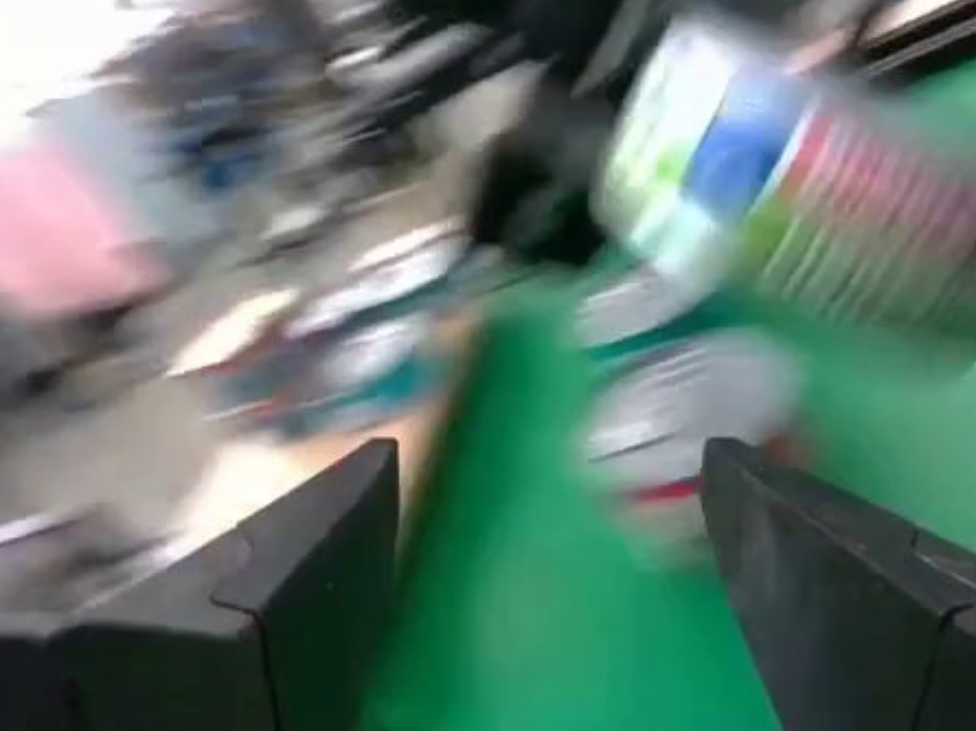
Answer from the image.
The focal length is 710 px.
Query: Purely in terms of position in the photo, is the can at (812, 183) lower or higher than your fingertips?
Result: higher
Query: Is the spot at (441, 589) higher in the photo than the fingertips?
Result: no
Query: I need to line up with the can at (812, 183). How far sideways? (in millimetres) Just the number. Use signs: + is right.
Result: 38
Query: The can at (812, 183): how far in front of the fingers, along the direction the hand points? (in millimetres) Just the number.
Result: 11
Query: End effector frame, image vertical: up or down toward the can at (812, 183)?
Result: up
